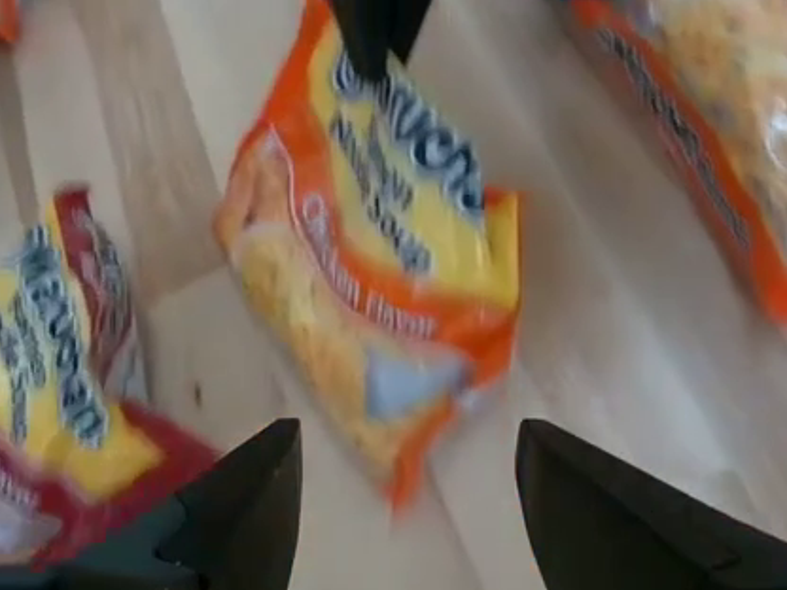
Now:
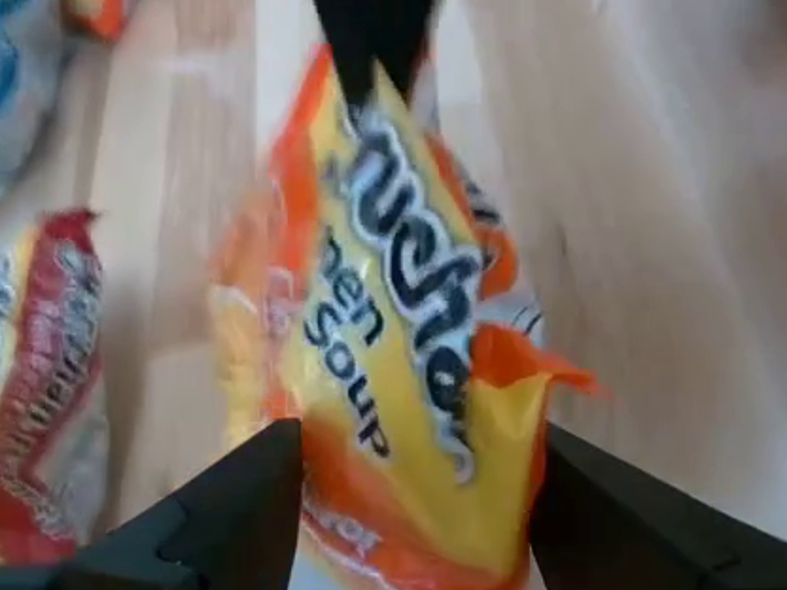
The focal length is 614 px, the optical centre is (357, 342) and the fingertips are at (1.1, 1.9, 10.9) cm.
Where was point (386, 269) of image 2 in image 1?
[413, 158]
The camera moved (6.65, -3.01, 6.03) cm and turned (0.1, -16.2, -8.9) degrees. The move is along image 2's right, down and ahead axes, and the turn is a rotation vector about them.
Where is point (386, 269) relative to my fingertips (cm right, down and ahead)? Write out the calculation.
In image 1: (413, 158)
Lens distortion: small
Corrected for the turn = (413, 158) rotated by (-0.1, 16.2, 8.9) degrees = (628, 171)
Disparity in x = 628 - 386 = 242 px
Pixels from centre = 628 - 357 = 271 px
Depth = (focal length × move right - pixels from centre × move ahead) / disparity = (614 × 6.65 - 271 × 6.03) / 242 = (4083.1 - 1634.13) / 242 = 2448.97 / 242 = 10.1 cm
Right of the camera = (x - centre x) × depth / focal length = (386 - 357) × 10.1 / 614 = 0.5 cm
Down from the camera = (y - centre y) × depth / focal length = (269 - 342) × 10.1 / 614 = -1.2 cm
Offset = (right, down, depth) - fingertips = (0.5, -1.2, 10.1) - (1.1, 1.9, 10.9) = (-0.6, -3.1, -0.8) cm
Is that point where the fingertips would close? no
